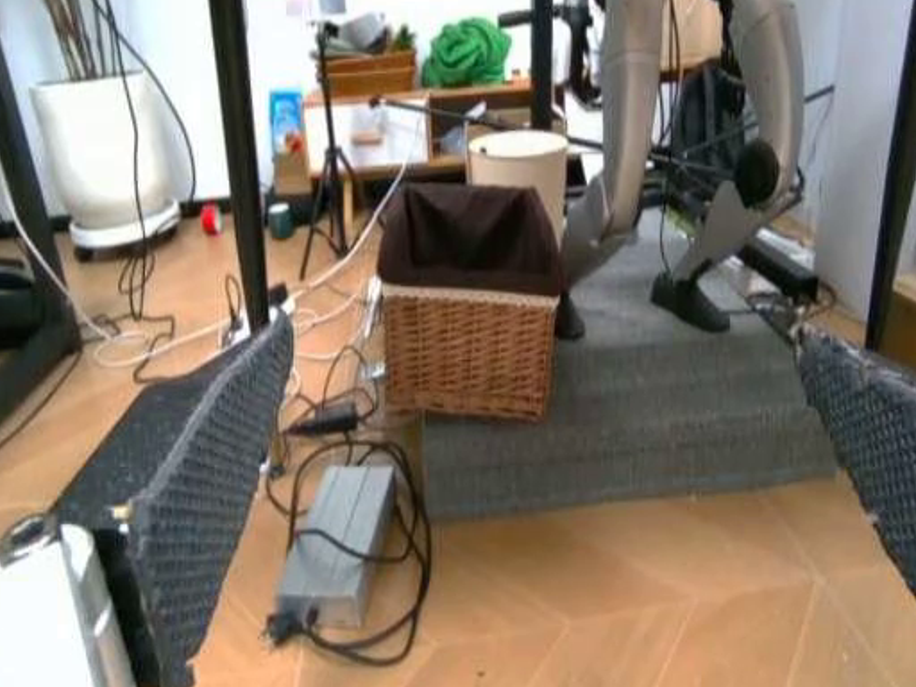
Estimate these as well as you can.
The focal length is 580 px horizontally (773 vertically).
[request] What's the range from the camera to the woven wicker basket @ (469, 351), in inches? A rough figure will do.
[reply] Around 40 inches
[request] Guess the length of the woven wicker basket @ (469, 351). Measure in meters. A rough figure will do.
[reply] Around 0.29 meters
